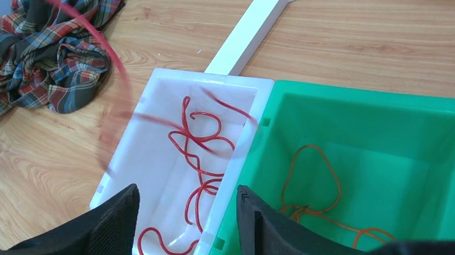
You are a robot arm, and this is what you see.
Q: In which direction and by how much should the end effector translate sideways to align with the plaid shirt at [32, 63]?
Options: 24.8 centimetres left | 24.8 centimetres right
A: 24.8 centimetres left
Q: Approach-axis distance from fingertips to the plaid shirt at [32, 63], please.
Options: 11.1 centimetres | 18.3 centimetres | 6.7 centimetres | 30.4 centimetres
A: 30.4 centimetres
